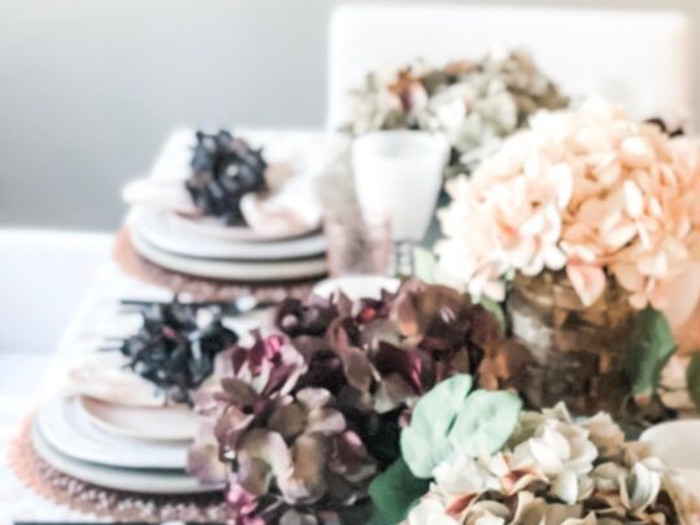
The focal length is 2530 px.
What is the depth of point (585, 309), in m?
2.286
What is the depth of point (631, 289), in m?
2.240
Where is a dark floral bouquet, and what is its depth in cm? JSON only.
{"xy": [333, 404], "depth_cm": 199.1}
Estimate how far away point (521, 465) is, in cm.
182.2
